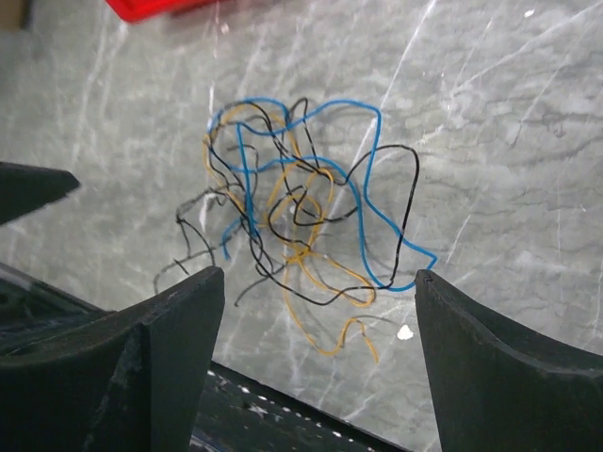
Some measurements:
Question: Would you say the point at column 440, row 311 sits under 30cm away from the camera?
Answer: Yes.

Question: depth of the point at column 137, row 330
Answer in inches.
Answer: About 3.5in.

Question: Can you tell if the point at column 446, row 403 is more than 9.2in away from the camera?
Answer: No.

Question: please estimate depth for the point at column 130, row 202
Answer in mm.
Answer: About 378mm.

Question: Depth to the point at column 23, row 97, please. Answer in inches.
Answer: About 18.5in.

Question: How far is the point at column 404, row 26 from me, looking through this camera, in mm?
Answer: About 224mm.

